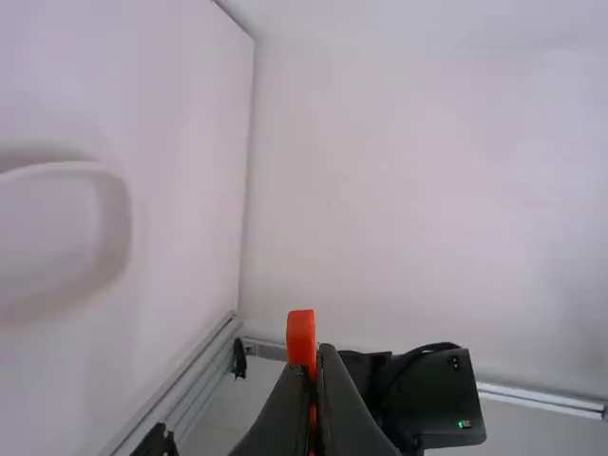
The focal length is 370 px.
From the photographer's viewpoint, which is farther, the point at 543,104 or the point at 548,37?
the point at 543,104

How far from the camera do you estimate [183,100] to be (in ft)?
1.951

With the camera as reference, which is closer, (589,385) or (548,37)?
(548,37)

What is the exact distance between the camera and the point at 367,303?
969 mm

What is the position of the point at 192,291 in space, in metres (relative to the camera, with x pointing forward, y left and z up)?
(0.723, 0.234, -0.116)

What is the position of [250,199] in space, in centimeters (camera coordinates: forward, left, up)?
(96.0, 16.0, 8.4)

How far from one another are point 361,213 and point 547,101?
487 millimetres

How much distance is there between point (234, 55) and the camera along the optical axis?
77.1 cm

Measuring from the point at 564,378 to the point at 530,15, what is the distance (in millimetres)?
848

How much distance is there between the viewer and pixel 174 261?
636 mm

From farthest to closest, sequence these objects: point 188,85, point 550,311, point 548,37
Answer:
point 550,311
point 548,37
point 188,85

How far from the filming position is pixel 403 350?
97.2 centimetres

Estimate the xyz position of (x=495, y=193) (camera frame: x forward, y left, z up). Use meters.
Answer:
(0.877, -0.436, 0.091)

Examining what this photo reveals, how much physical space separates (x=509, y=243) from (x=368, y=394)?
0.766m

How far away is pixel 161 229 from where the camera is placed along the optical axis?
0.580 meters

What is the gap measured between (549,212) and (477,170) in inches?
7.75

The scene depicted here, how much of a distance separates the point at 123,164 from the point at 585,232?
975 mm

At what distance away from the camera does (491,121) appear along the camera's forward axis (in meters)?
0.849

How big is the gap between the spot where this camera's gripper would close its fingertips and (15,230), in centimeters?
36.1

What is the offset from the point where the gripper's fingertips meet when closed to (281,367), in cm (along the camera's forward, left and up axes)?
(89.8, 8.2, -32.9)

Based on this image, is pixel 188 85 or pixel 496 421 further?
pixel 496 421

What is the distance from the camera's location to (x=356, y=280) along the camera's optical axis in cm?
96.2

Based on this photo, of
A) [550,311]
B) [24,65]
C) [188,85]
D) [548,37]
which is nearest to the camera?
[24,65]

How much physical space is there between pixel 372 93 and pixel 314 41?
0.587ft

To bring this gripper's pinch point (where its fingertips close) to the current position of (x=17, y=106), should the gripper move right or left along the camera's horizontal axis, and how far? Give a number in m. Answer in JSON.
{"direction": "left", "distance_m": 0.257}

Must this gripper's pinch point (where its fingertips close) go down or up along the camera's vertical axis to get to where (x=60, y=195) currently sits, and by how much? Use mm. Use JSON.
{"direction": "up", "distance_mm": 72}

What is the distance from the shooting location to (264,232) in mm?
970
